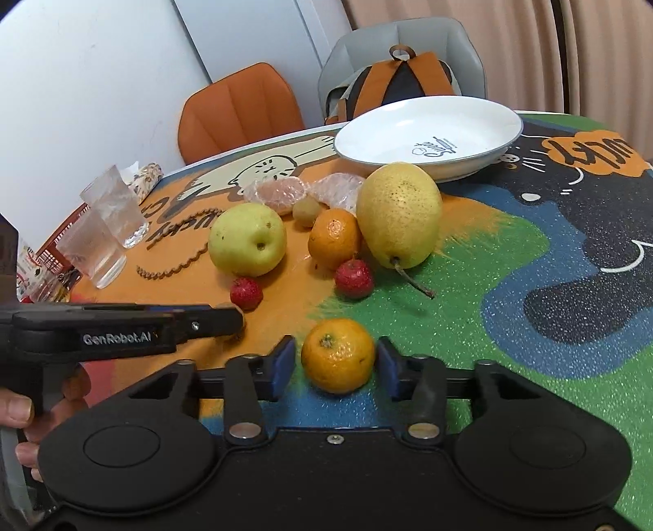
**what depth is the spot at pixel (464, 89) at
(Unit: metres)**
0.58 metres

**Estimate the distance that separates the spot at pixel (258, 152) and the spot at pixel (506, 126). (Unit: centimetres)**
41 centimetres

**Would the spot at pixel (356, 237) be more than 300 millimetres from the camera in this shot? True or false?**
false

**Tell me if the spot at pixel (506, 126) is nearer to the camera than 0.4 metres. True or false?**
true

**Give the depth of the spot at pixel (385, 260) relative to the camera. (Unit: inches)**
7 inches

